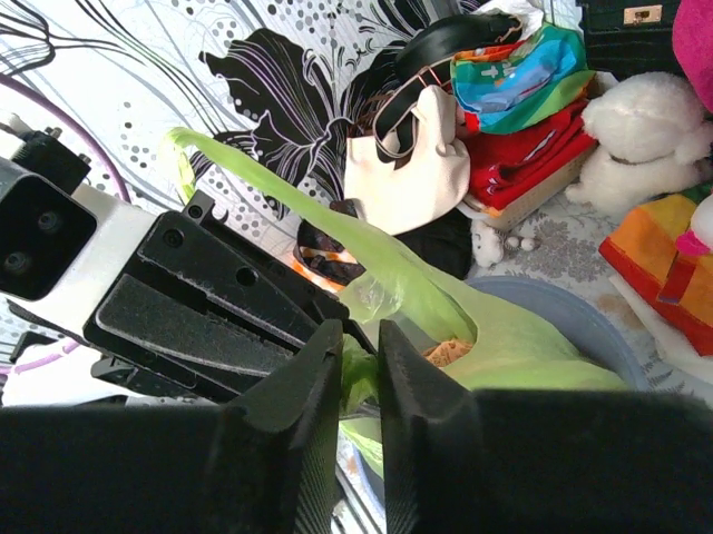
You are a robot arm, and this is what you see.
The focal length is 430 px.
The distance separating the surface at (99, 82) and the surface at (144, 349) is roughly 24.3 inches.
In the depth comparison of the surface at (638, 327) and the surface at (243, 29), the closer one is the surface at (638, 327).
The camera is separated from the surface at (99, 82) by 24.0 inches.
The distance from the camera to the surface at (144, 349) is 6.2 inches.
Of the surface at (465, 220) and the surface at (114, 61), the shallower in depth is the surface at (114, 61).
